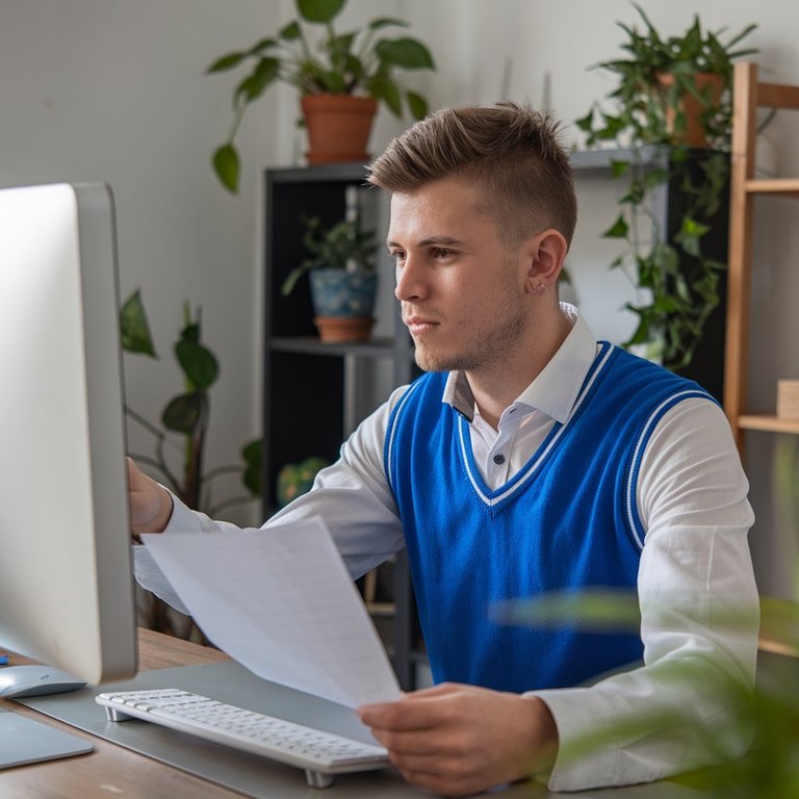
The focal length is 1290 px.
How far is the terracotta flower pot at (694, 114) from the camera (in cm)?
271.1
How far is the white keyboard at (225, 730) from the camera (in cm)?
116.5
